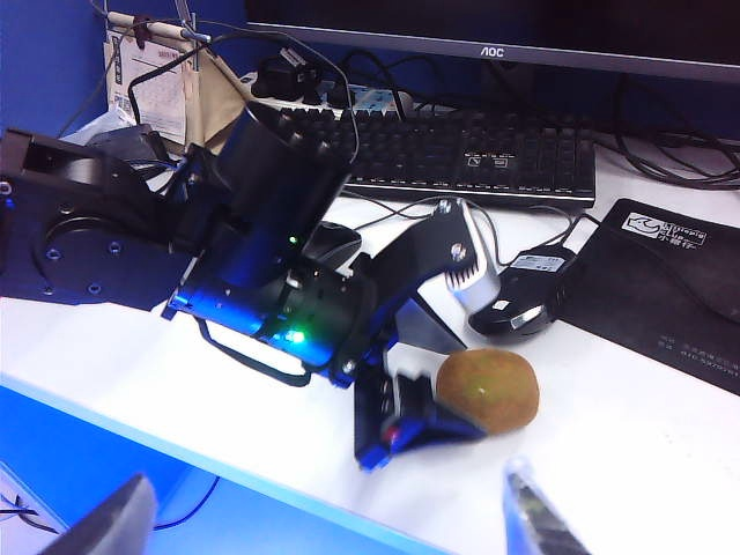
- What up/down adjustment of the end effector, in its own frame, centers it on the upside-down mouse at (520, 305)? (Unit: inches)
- down by 6 inches
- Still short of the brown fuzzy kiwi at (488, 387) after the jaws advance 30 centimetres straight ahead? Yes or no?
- no
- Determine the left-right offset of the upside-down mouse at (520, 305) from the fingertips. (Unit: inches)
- right by 5 inches
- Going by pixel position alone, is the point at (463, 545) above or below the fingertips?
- below
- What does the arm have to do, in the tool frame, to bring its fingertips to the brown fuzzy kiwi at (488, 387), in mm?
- right by 79 millimetres, down by 166 millimetres, forward by 200 millimetres
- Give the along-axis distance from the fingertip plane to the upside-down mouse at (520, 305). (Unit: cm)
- 28 centimetres
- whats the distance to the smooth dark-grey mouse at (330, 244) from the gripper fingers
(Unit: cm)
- 41 centimetres
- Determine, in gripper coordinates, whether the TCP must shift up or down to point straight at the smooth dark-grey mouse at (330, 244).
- down
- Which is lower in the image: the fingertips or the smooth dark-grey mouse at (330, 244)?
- the fingertips
